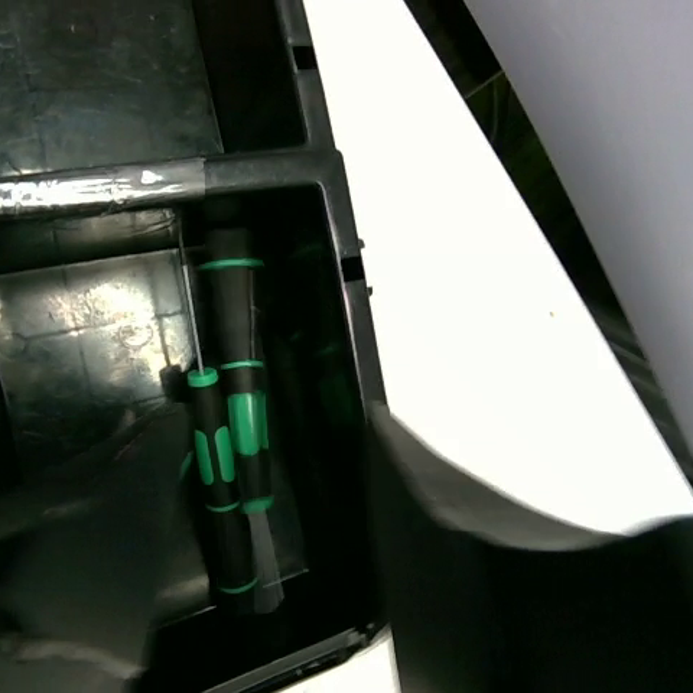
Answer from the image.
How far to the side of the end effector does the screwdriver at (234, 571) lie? Left: 17 millimetres
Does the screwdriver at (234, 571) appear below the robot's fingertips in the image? Yes
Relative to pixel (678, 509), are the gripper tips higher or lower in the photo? Higher
